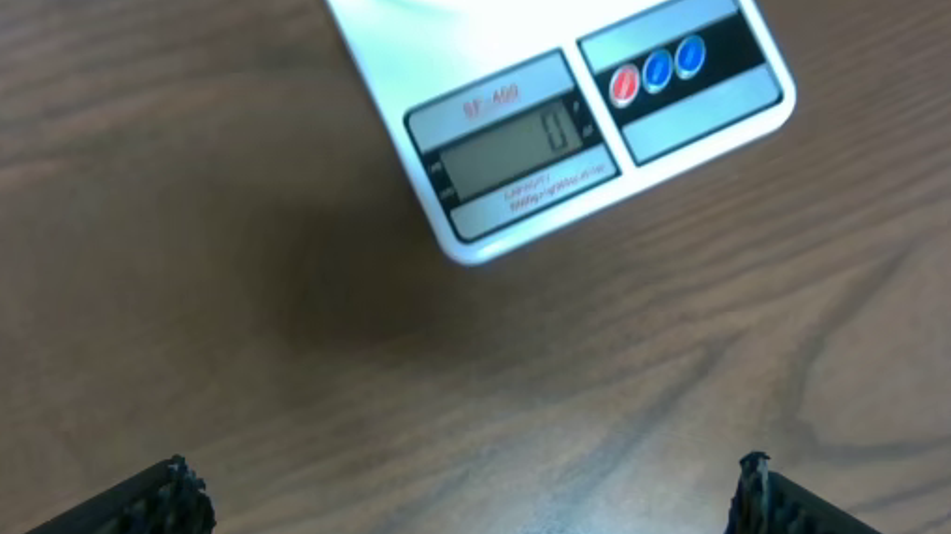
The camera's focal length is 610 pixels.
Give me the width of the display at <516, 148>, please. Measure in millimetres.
21 mm.
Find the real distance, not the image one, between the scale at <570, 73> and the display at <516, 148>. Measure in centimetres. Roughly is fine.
4 cm.
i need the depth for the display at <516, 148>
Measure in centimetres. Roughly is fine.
23 cm.
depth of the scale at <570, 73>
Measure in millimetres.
232 mm.
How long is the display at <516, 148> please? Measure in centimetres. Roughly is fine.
5 cm.
